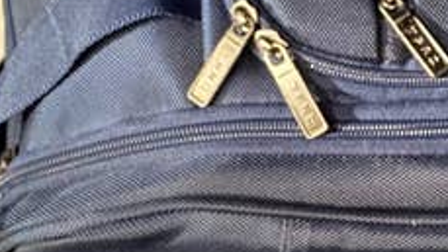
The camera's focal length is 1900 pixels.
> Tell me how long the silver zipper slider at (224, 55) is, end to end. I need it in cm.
5.0
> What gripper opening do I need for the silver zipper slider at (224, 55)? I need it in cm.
1.2
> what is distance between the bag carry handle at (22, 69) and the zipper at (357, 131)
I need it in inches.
6.2
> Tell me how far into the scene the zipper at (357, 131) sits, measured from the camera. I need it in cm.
81.9
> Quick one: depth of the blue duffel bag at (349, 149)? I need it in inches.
32.4
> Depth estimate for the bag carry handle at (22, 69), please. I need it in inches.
33.9
